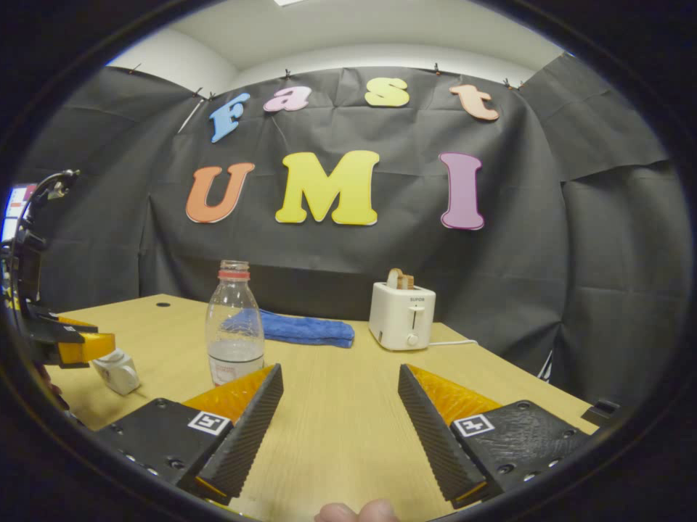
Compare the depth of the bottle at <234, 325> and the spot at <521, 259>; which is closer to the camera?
bottle at <234, 325>

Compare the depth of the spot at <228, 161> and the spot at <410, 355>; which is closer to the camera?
spot at <410, 355>

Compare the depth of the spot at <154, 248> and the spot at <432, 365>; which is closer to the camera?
spot at <432, 365>

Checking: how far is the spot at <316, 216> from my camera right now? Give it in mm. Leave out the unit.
800

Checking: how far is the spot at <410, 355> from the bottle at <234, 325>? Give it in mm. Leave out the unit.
415

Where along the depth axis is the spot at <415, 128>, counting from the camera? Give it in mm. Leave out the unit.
771

